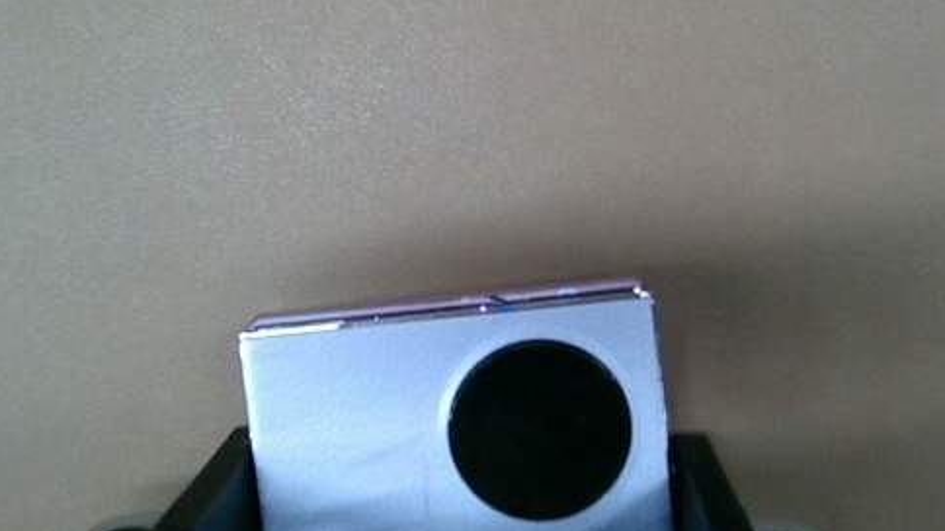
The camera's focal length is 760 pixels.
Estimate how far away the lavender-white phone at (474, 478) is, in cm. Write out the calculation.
True size ≈ 7.1 cm
Edge pixels: (263, 500), (667, 459)
Size in pixels = √((667 − 263)² + (500 − 459)²) = 406 px
Distance from the camera = focal length × true size ÷ size in pixels = 760 × 7.1 ÷ 406 = 13.3 cm
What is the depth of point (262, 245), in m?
0.149
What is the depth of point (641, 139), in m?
0.149
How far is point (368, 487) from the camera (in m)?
0.132
